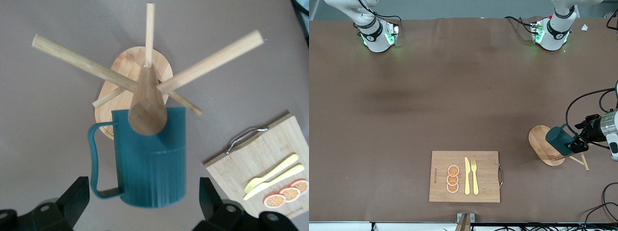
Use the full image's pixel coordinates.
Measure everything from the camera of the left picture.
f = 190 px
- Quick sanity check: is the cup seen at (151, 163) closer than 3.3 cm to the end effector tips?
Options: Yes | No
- Yes
